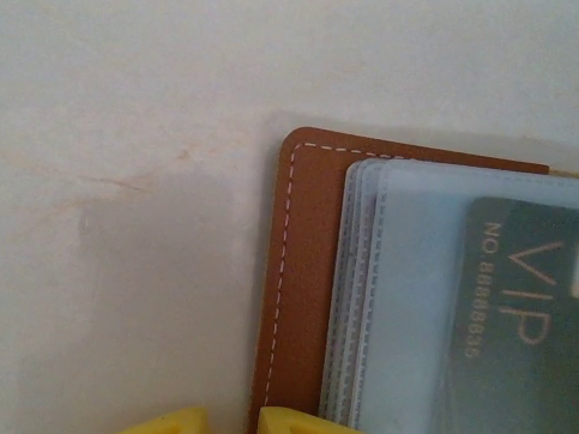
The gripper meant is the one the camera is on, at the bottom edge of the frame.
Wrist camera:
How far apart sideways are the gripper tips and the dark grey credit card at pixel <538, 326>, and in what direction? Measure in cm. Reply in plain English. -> Best guess: 5.5 cm right.
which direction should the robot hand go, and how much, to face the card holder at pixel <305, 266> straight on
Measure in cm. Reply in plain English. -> Move the gripper 1.3 cm right and 3.1 cm up.
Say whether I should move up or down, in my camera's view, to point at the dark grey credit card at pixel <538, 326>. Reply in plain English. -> Should be up.
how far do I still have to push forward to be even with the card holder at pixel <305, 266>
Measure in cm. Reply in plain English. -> About 0.9 cm, forward only.
